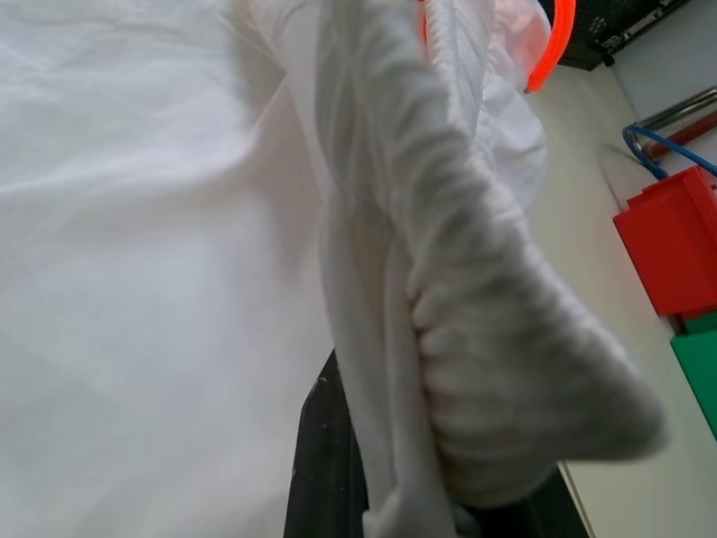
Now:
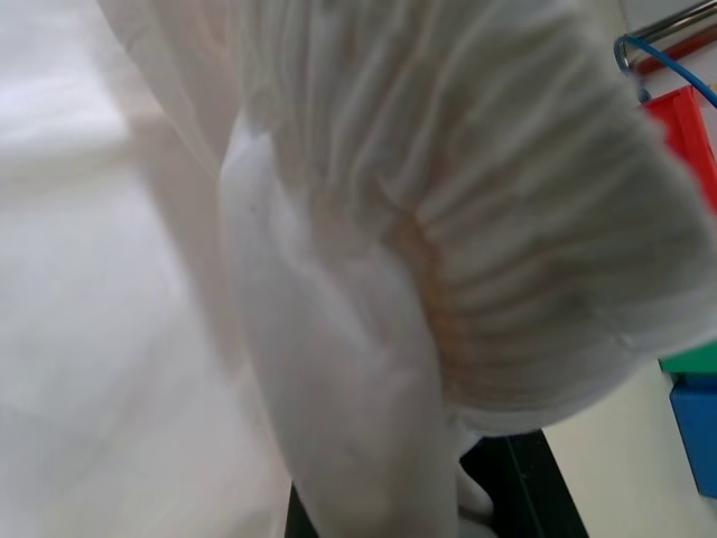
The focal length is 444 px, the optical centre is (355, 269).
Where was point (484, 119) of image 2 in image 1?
moved
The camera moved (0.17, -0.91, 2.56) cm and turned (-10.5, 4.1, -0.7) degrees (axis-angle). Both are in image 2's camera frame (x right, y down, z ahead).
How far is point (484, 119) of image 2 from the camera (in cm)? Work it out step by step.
In image 1: it moved, so can't triangulate
Estimated depth ≈ 6.1 cm
